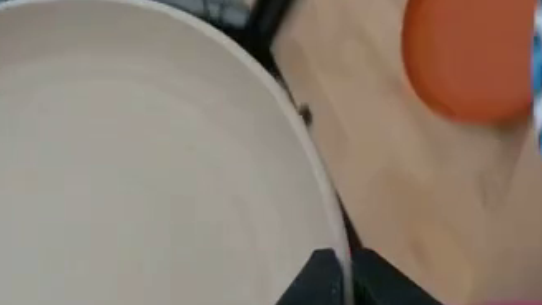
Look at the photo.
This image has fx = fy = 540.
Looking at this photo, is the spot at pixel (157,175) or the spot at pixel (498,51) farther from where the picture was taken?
spot at pixel (498,51)

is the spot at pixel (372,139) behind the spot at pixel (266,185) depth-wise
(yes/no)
Yes

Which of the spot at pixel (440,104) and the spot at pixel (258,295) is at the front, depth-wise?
spot at pixel (258,295)

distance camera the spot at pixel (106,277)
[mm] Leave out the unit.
145

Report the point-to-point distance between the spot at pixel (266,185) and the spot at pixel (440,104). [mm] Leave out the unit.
387

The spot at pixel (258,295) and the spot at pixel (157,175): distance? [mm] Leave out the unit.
44

